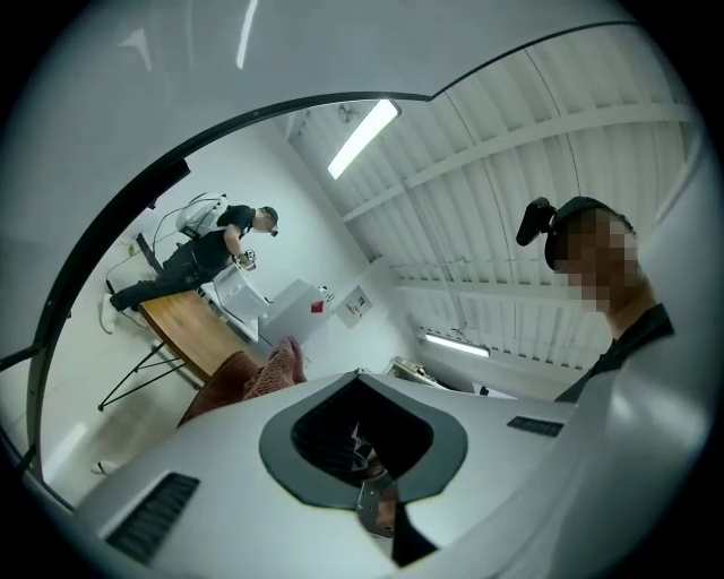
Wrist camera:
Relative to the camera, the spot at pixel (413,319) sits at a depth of 3.79 meters.
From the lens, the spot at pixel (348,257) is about 2.84 meters away.
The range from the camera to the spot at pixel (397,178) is 1.62 meters.
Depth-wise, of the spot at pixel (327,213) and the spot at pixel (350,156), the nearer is the spot at pixel (350,156).
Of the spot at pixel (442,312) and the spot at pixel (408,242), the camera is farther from the spot at pixel (442,312).
